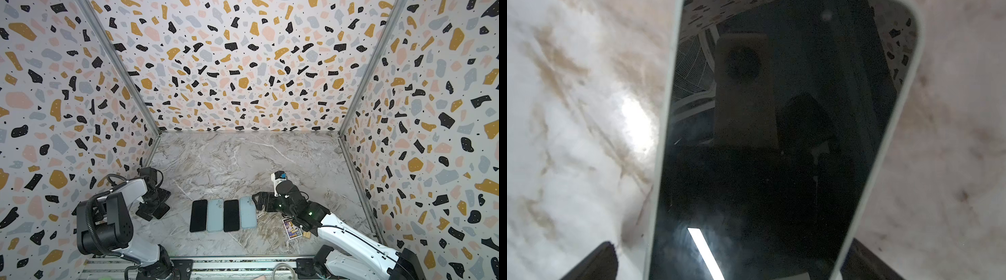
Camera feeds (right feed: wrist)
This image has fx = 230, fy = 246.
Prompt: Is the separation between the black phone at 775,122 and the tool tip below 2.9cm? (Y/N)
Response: N

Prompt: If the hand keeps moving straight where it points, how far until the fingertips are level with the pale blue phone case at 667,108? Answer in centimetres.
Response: 1.9cm

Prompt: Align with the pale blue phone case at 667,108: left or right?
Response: left

